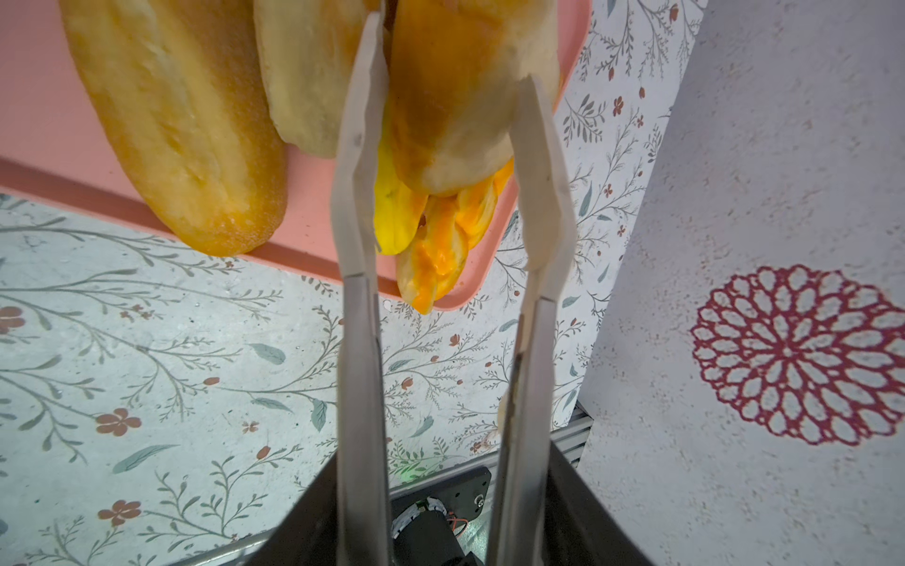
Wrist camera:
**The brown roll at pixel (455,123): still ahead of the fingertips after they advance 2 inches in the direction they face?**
Yes

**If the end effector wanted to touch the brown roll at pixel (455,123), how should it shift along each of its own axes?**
0.2 inches to the right, 3.2 inches up, 3.3 inches forward

